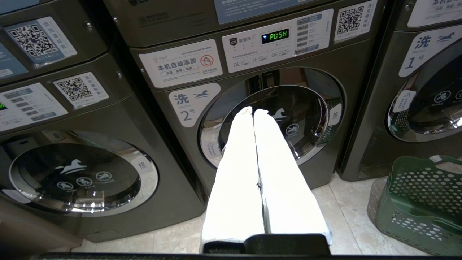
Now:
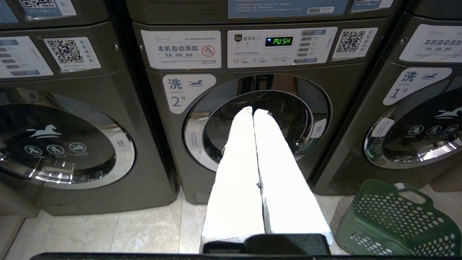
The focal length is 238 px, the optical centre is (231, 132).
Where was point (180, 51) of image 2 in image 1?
[179, 66]
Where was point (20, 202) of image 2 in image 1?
[63, 234]
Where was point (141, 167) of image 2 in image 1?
[166, 184]
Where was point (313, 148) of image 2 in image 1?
[334, 135]
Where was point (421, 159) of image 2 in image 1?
[455, 126]
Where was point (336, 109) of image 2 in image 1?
[350, 91]
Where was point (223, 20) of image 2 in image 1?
[215, 27]
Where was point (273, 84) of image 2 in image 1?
[280, 79]
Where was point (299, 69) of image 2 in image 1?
[302, 59]
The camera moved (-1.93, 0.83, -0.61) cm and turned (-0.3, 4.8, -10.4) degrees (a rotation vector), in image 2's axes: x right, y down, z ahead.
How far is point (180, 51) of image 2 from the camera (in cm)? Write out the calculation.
In image 1: (179, 66)
Lens distortion: small
With the camera's turn undone = (179, 66) rotated by (0.3, -4.8, 10.4) degrees = (171, 53)
Disparity in x = 171 - 180 = -9 px, too small to triangulate
Estimated depth: about 60.1 cm
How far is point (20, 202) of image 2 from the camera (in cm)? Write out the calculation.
In image 1: (63, 234)
Lens distortion: small
With the camera's turn undone = (63, 234) rotated by (0.3, -4.8, 10.4) degrees = (14, 204)
Disparity in x = 14 - 20 = -6 px, too small to triangulate
Estimated depth: about 114.2 cm
